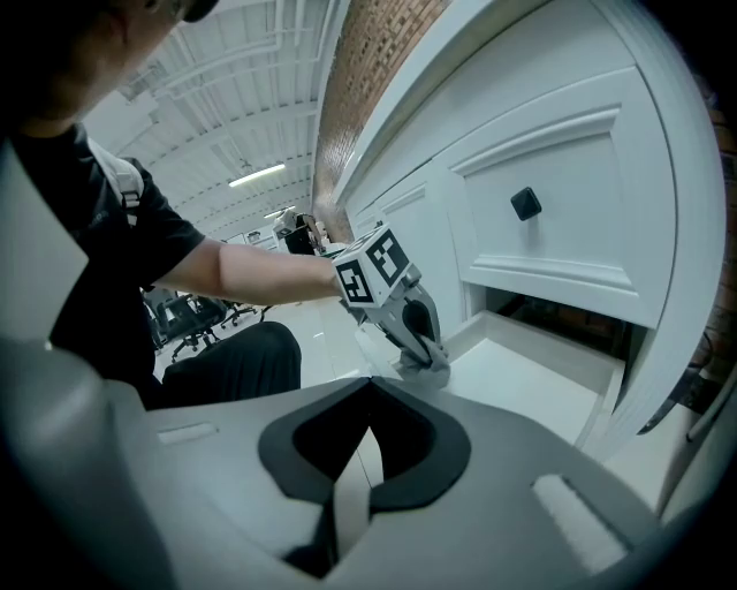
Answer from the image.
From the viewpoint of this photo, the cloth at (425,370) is 230 millimeters away.
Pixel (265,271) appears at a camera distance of 253 millimeters.
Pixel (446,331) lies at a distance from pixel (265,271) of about 410 millimeters.
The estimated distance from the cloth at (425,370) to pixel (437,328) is 65 millimeters.
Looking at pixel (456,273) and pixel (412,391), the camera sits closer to pixel (412,391).
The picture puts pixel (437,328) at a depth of 254 millimeters.
